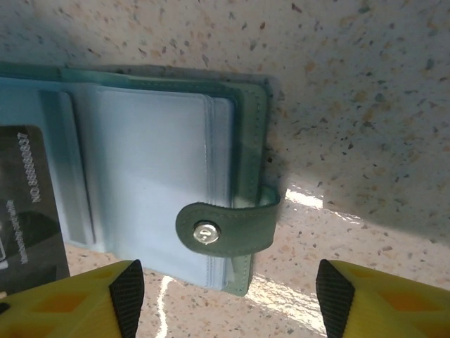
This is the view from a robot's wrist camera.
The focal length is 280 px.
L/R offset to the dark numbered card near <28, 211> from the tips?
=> left: 7.7 cm
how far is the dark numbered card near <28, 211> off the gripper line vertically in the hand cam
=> up: 1.3 cm
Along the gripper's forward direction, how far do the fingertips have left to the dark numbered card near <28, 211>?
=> 1.8 cm
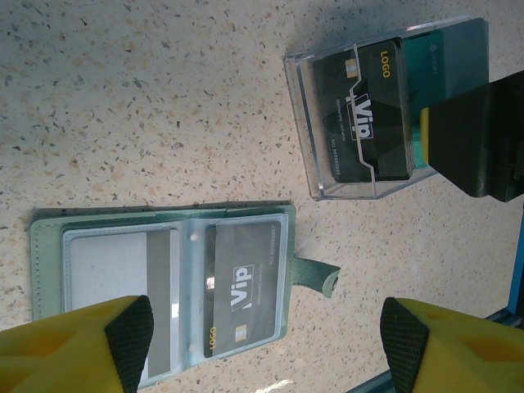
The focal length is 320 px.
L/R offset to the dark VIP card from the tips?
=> left: 1.4 cm
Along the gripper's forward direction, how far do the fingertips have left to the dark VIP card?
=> 9.1 cm
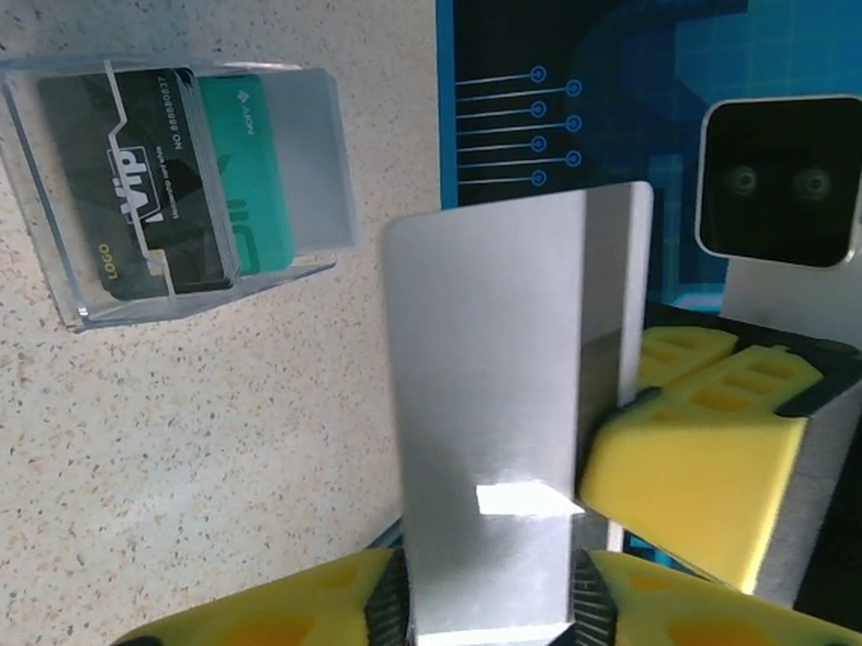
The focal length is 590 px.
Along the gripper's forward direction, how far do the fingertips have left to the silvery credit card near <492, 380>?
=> 1.0 cm
